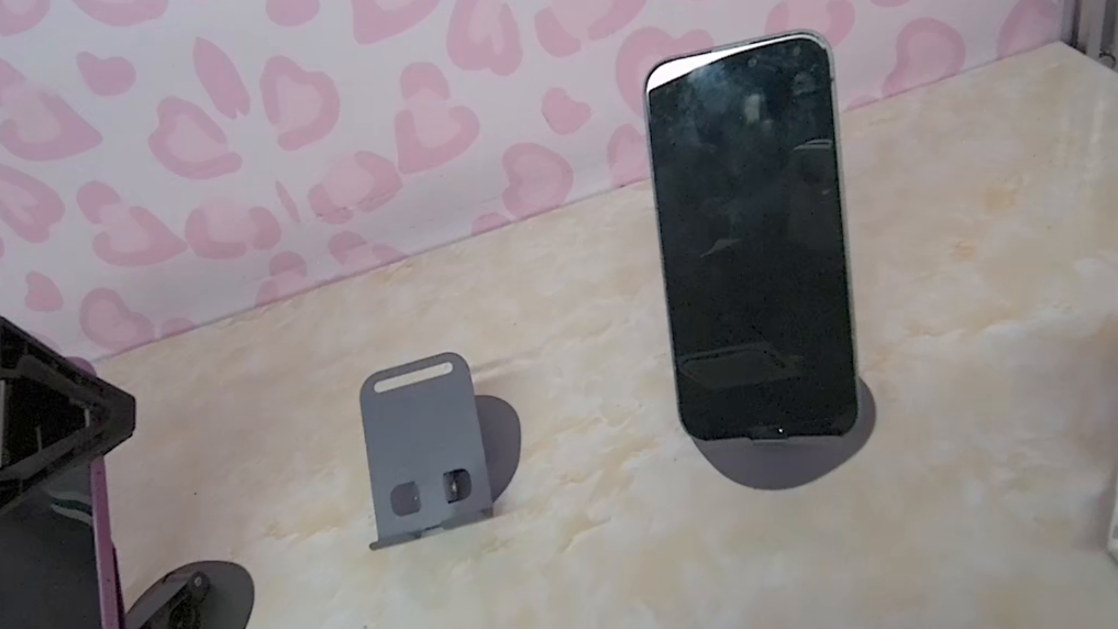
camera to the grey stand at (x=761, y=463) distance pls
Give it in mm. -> Looks like 335 mm.
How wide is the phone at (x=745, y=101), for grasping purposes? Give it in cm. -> About 6.9 cm, judging by the image.
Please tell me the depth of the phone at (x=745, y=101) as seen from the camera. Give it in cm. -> Its depth is about 28.1 cm.
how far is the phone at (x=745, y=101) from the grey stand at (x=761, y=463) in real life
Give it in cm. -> Close to 15.1 cm.
